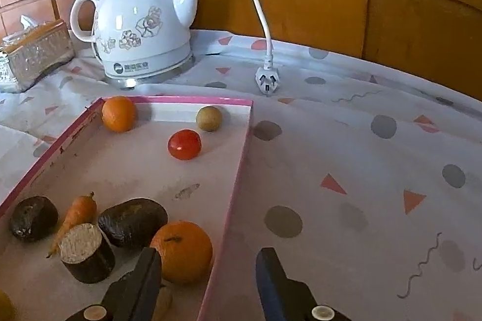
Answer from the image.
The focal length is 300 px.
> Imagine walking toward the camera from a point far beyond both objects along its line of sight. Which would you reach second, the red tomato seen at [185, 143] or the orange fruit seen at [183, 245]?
the orange fruit
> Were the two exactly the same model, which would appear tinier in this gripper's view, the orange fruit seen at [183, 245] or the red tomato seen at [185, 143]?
the red tomato
